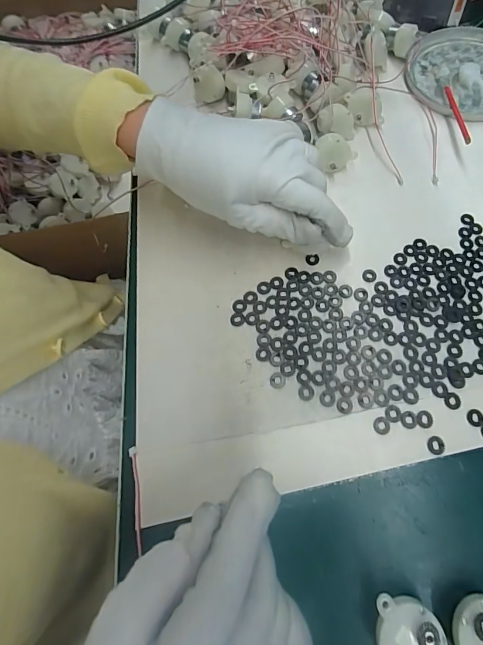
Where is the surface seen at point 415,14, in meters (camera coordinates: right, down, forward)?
(0.186, -0.331, 0.330)

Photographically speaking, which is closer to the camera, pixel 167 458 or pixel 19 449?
pixel 19 449

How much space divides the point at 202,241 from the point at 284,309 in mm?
92

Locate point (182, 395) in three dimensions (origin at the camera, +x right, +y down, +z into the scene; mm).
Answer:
(-36, 44, 287)

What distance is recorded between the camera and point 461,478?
0.24 metres

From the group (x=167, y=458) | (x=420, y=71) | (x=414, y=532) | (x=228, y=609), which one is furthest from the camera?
(x=420, y=71)

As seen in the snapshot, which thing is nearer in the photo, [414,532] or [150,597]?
[150,597]

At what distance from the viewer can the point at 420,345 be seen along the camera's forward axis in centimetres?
26.2

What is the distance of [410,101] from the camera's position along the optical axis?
318mm

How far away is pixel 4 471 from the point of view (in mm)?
234

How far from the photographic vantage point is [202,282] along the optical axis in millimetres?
309

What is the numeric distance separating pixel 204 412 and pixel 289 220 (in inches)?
5.59

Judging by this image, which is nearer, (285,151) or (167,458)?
(285,151)

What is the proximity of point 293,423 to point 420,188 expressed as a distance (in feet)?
0.71

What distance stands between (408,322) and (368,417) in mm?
72

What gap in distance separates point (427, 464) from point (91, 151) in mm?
304

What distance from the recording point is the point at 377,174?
30.8 cm

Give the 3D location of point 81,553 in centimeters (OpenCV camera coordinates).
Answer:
(-9.2, 13.5, 29.0)

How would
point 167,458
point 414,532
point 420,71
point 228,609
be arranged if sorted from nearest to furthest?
point 228,609
point 414,532
point 167,458
point 420,71

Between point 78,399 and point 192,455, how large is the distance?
0.289 feet

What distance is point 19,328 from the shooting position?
24.9 cm

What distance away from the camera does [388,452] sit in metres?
0.25

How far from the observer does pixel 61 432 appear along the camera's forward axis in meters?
0.28
